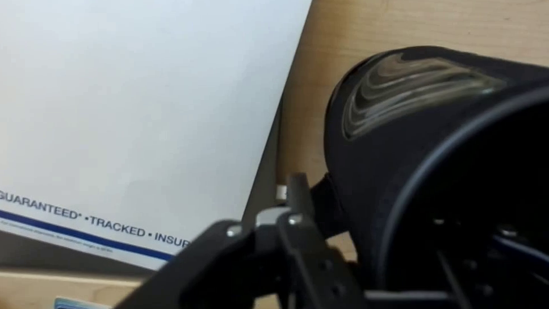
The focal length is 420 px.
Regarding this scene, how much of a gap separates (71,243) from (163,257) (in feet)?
0.212

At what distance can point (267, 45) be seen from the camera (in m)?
0.246

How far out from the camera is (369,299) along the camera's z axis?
0.095m

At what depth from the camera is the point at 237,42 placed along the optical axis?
0.803ft

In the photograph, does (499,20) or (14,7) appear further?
(499,20)

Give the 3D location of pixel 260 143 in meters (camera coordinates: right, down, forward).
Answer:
(-0.009, -0.007, 0.267)

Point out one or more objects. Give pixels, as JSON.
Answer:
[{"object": "mug", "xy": [380, 159]}]

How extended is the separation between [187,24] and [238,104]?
0.056m

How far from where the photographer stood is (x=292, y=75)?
10.84 inches

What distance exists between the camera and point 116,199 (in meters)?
0.277

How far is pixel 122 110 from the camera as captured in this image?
0.843 ft

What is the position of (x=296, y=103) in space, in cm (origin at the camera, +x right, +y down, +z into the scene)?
(1.5, -3.5, 28.1)

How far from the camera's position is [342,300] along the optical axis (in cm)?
8.5

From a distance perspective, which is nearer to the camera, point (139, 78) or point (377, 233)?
point (377, 233)

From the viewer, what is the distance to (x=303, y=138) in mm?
289

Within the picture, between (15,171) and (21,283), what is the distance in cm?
9.7

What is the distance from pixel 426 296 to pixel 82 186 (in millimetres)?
240

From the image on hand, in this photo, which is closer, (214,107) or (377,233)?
(377,233)
